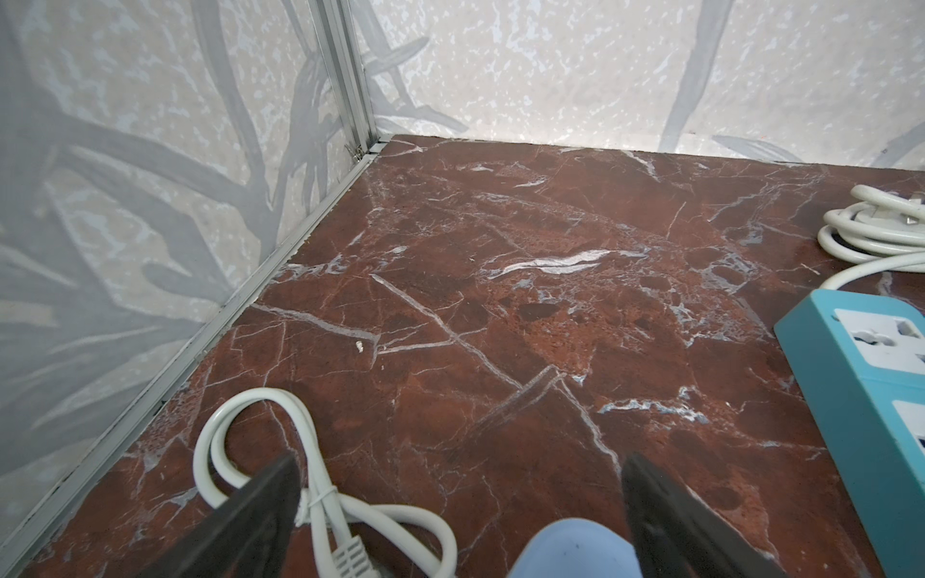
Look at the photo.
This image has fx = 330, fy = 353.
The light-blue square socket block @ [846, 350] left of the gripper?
no
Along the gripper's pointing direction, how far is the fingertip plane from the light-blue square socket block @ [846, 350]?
approximately 6.7 cm
